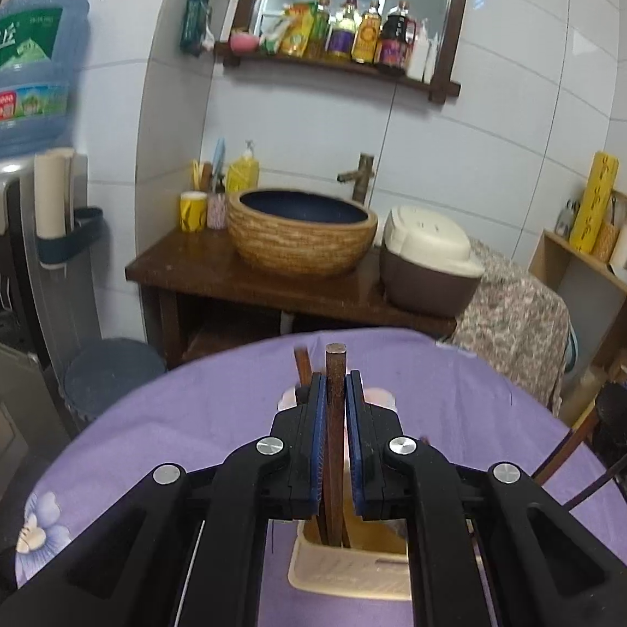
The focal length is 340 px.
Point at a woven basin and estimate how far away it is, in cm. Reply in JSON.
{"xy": [301, 231], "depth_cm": 67.2}
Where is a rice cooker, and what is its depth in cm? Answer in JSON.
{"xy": [430, 263], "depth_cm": 64.1}
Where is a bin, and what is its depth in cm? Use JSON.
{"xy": [115, 377], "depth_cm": 68.2}
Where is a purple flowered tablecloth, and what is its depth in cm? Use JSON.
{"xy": [204, 410], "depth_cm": 38.0}
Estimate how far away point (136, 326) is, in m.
0.821
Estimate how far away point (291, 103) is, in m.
0.916
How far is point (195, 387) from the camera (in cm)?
40.9
